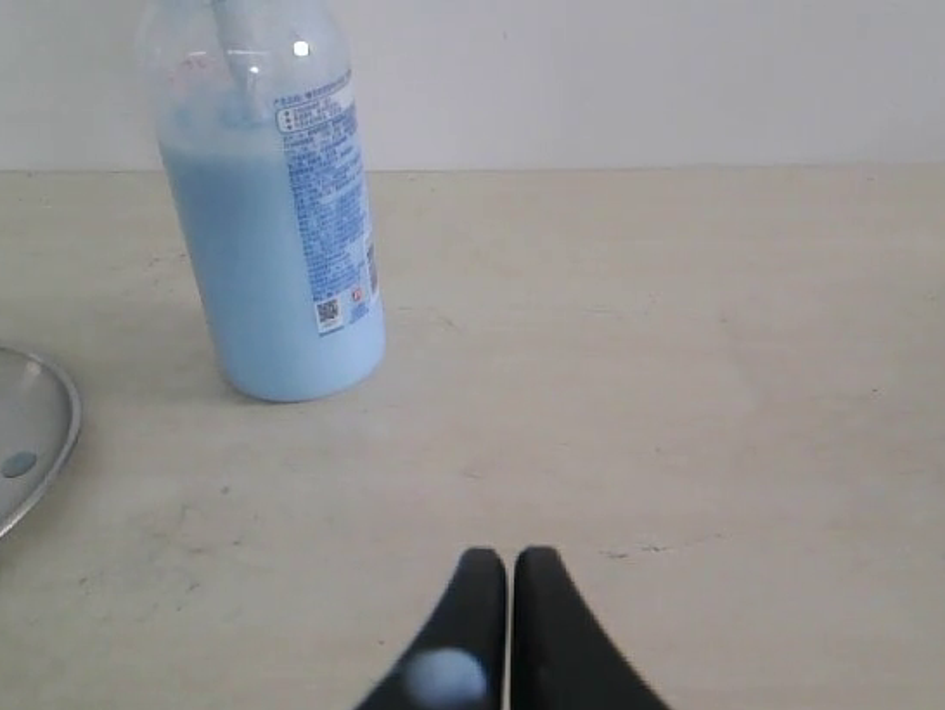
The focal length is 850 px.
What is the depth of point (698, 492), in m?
0.368
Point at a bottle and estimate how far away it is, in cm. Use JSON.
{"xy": [282, 224], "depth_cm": 36.4}
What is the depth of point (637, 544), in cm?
34.5
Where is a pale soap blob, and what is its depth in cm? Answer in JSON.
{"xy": [442, 677], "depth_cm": 8.2}
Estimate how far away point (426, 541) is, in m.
0.348
